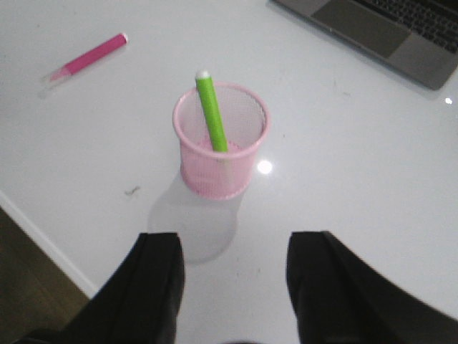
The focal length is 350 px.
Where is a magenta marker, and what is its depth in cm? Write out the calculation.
Location: (69, 69)
Edge pixels: (46, 83), (126, 35)
Size in the image = sqrt((126 - 46)**2 + (83 - 35)**2) = 93 px
True size ~ 12.3 cm
Distance = focal length * true size / size in the image = 350 * 12.3 / 93 = 46.3 cm
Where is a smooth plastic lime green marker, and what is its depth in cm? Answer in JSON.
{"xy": [204, 82], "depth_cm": 31.9}
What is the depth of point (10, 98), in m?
0.435
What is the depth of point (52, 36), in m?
0.495
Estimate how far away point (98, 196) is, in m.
0.379
